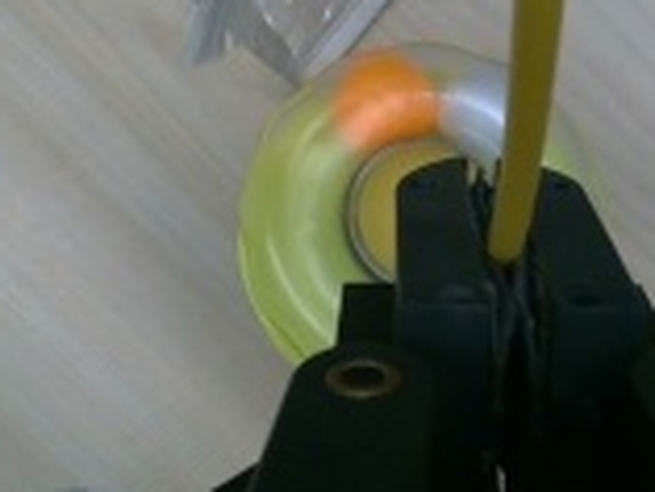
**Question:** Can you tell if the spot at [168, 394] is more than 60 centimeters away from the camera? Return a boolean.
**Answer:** false

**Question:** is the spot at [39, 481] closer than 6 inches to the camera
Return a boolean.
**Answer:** false

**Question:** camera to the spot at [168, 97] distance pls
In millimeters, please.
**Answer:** 325

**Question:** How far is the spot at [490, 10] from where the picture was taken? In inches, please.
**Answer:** 12.6

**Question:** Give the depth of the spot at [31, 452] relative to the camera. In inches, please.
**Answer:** 13.3

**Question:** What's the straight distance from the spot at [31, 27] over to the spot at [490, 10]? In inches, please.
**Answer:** 6.4

